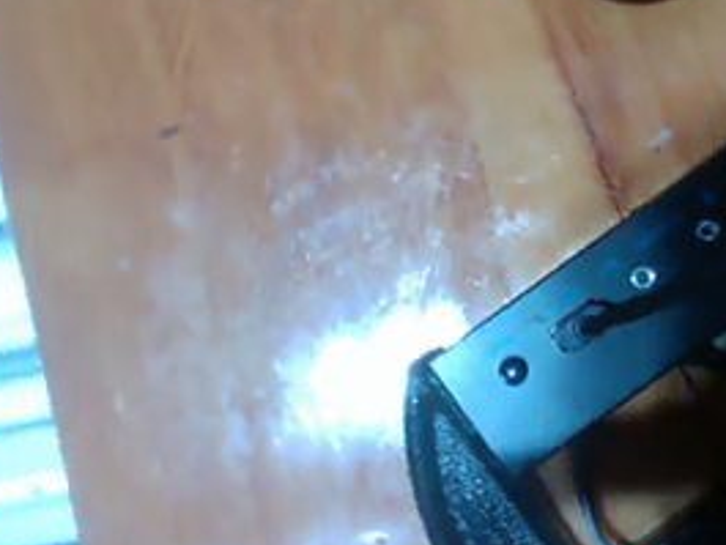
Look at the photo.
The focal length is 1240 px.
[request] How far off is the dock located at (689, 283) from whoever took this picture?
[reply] 339 mm.
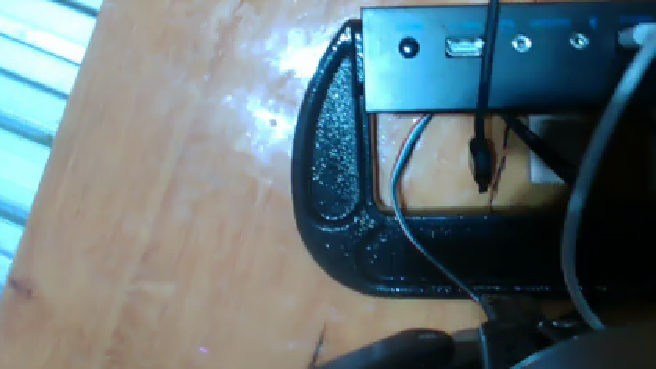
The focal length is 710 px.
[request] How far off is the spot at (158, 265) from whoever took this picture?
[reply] 384 mm.
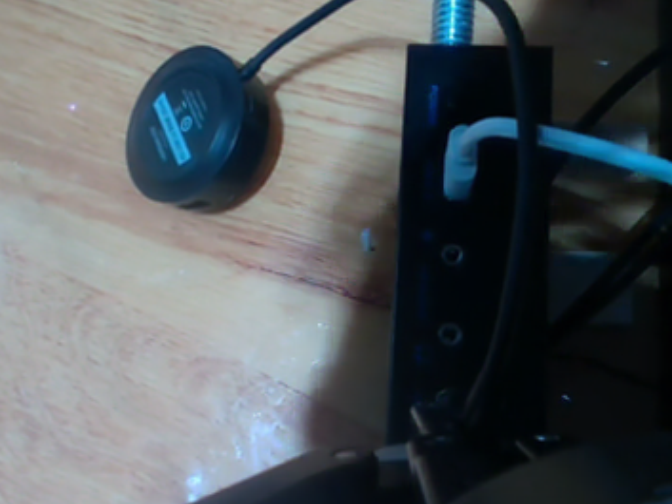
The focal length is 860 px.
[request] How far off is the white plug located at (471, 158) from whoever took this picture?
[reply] 219 mm.
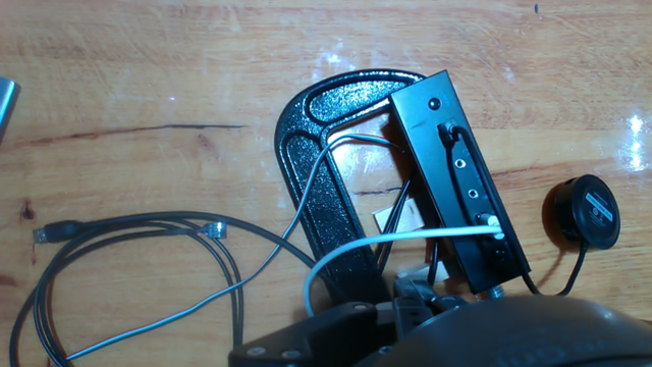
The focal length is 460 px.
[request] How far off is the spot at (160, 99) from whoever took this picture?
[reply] 397 mm.
